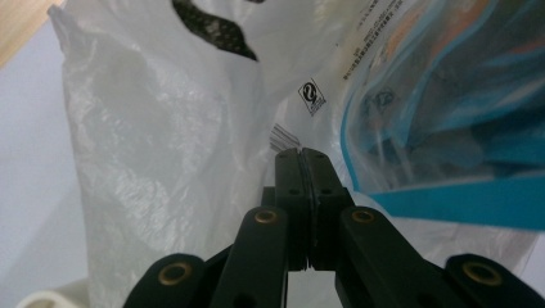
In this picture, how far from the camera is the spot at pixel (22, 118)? 182 mm
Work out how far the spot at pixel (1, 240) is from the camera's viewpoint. 167 mm
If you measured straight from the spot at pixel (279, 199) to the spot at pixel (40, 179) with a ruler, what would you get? 176 mm
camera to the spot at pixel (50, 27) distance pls 196 mm
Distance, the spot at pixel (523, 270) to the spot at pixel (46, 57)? 339 mm
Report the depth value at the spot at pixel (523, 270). 169 mm
